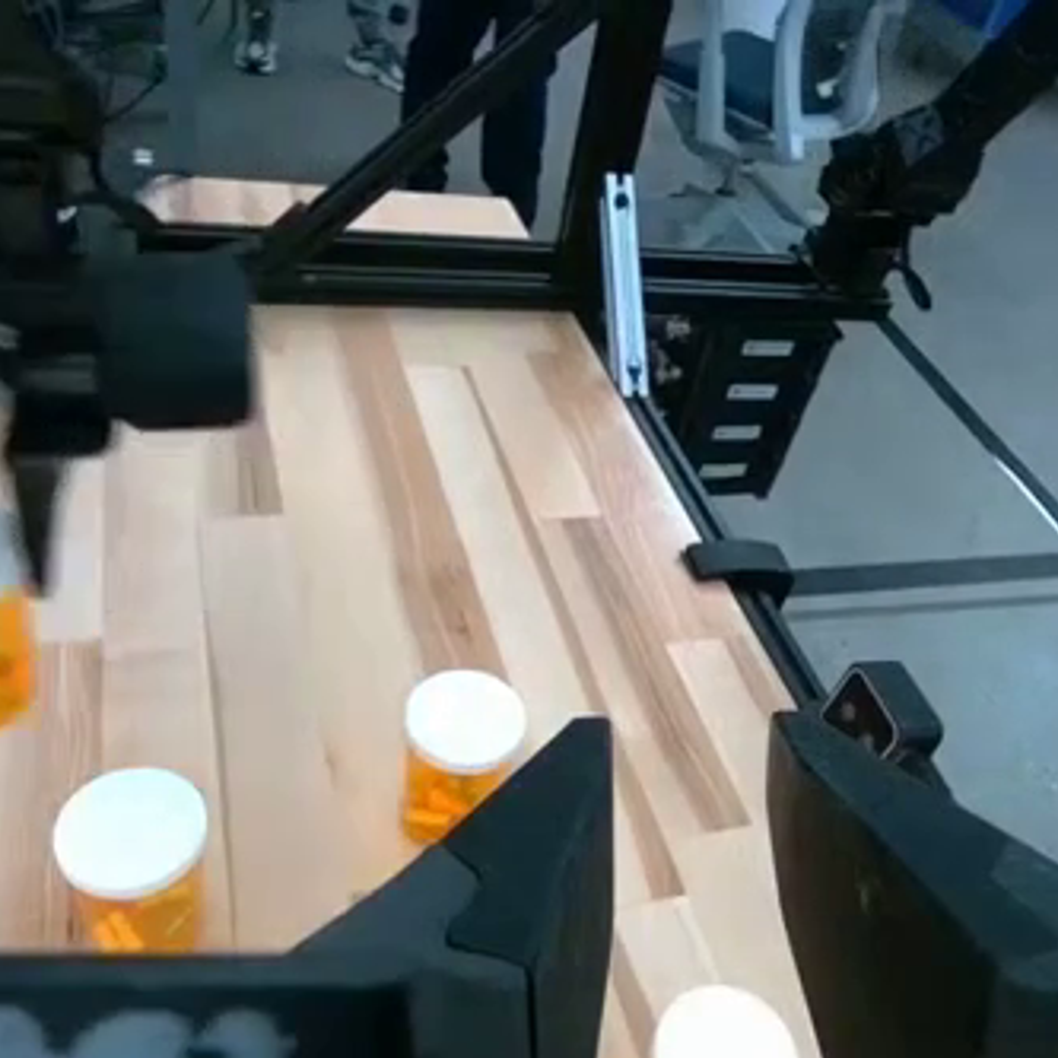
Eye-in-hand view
> What width must the gripper clear to close on the white cap seen at x=131, y=821 in centimetres? No need to be exact.
Best guess: 4 centimeters.
> Please tell me the depth of the white cap seen at x=131, y=821 as seen from the camera. Answer in centimetres. No need to be exact.
33 centimeters.
